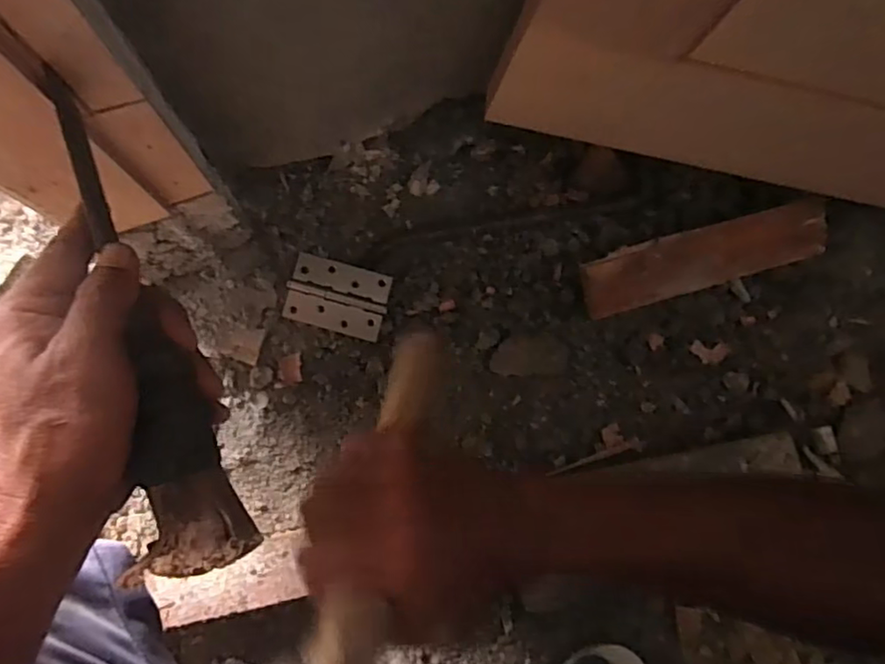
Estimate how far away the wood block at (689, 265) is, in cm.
65.0
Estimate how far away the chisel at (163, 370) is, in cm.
28.5
